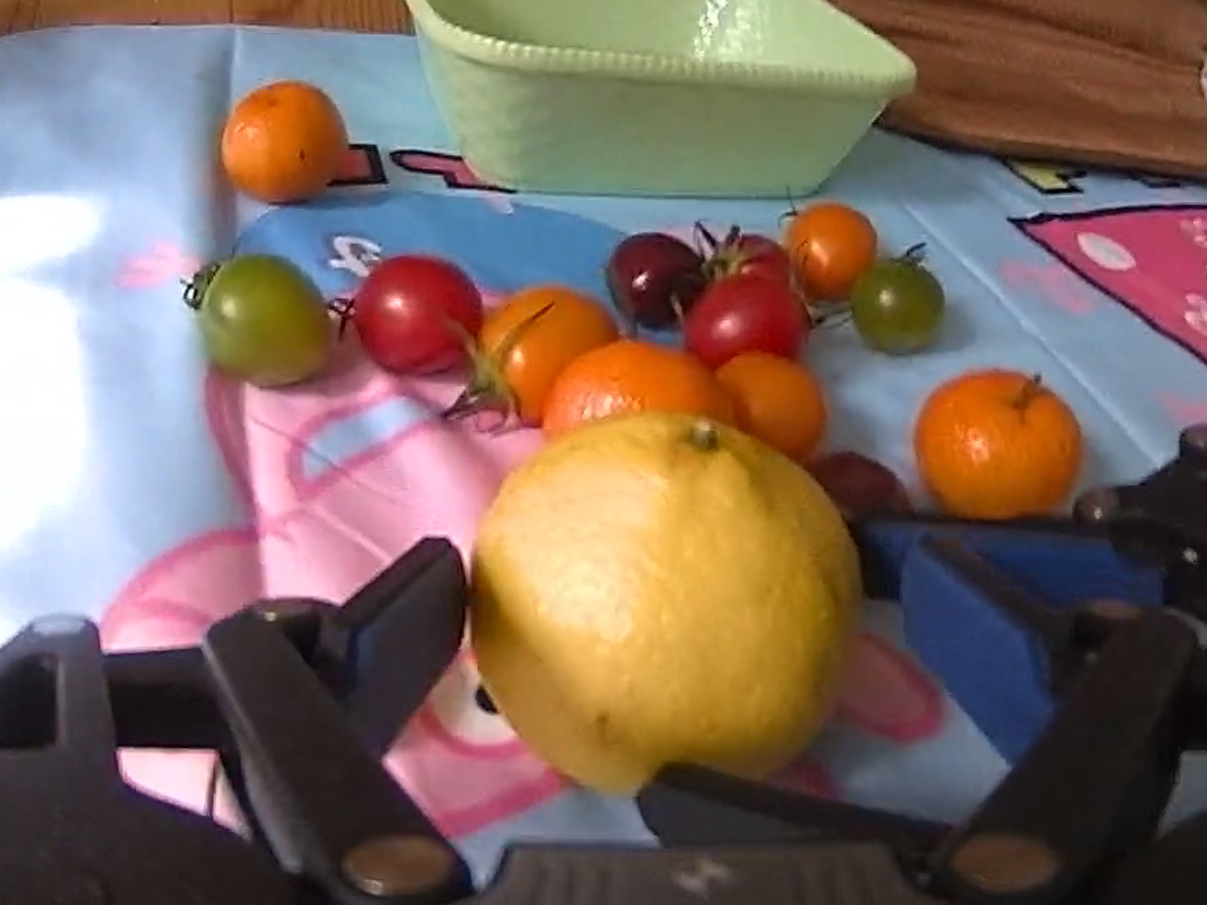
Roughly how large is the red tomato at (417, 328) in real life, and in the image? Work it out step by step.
Real size ~ 2.7 cm
Opposite edges: (417, 256), (417, 373)
Size in pixels = 373 - 256 = 117 px
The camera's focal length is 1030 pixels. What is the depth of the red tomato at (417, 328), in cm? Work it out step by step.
Distance = focal length * real size / size in pixels = 1030 * 2.7 / 117 = 23.8 cm
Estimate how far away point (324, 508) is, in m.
0.195
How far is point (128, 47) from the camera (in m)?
0.345
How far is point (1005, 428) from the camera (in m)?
0.227
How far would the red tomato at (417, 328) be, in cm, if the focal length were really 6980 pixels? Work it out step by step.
Distance = focal length * real size / size in pixels = 6980 * 2.7 / 117 = 161.1 cm
